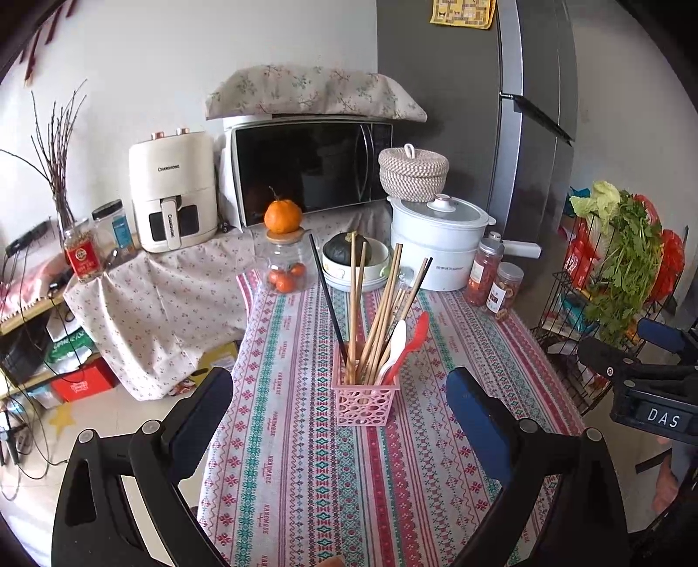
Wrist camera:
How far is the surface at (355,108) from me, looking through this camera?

It's about 56.2 cm away.

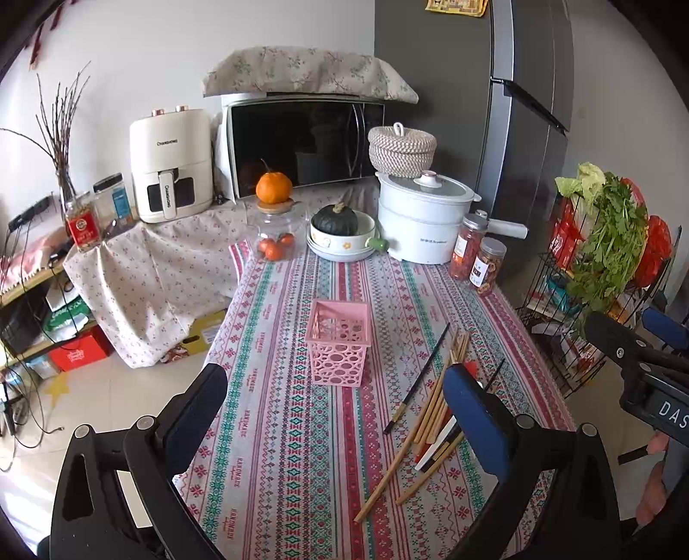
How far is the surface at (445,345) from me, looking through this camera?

It's about 42.2 cm away.

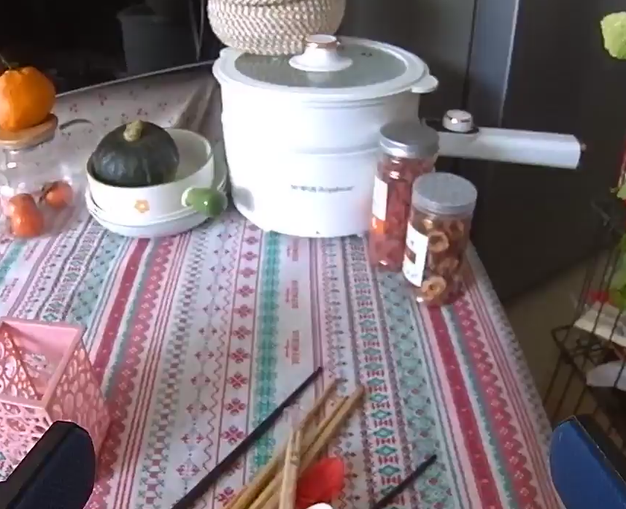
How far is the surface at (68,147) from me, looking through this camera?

It's about 61.3 cm away.

